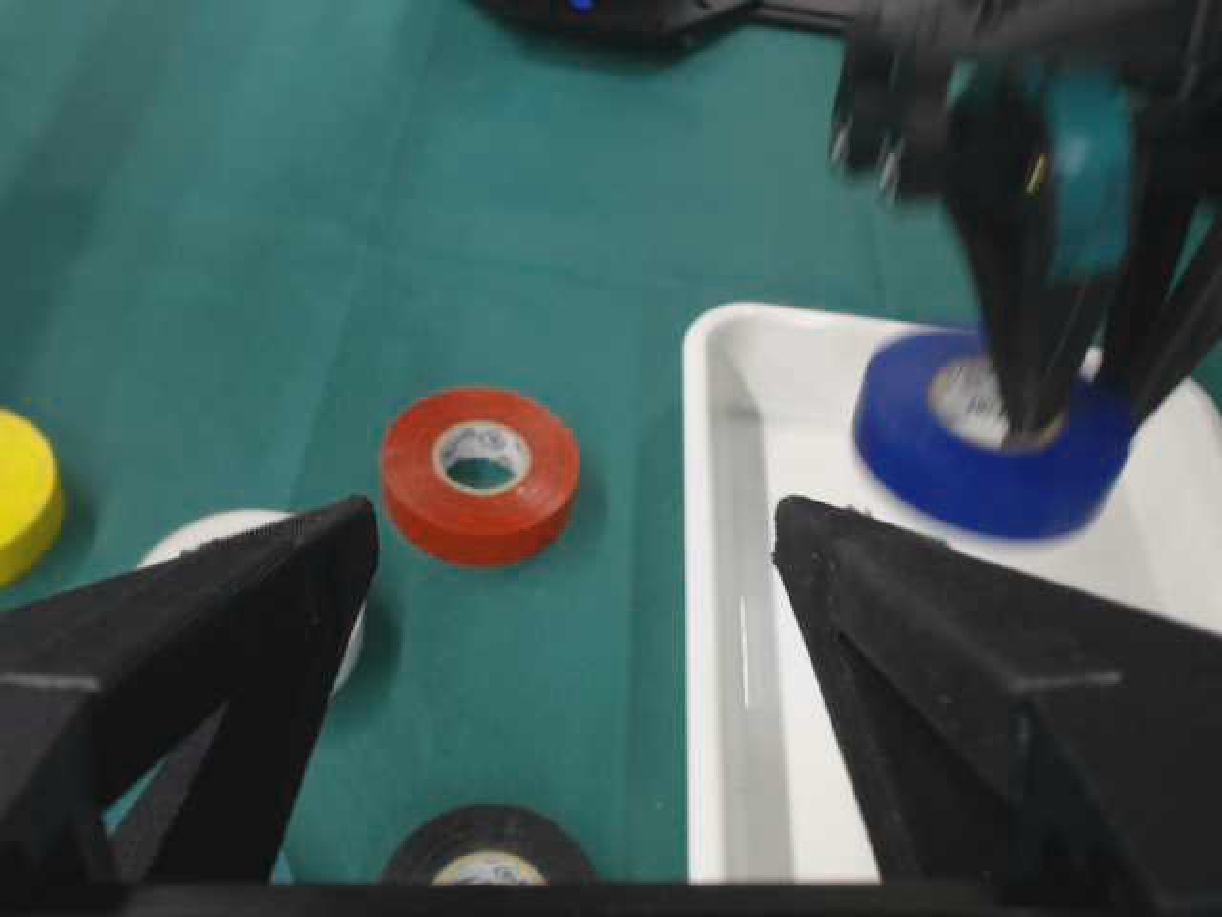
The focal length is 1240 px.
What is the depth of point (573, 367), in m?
0.52
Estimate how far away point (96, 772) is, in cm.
8.5
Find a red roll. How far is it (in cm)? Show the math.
Position in the image: (489, 526)
Opposite edges: (382, 476), (577, 476)
Size in the image = 577 - 382 = 195 px
Real size ≈ 7.0 cm
Depth = focal length × real size / size in the image = 1240 × 7.0 / 195 = 44.5 cm
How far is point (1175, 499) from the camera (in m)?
0.50
